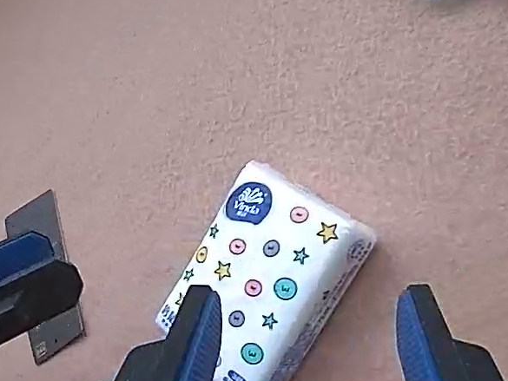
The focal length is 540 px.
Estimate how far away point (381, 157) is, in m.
0.20
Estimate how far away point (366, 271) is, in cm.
19.3
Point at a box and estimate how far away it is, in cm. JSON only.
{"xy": [282, 254], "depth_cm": 17.7}
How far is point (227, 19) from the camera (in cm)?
26.4
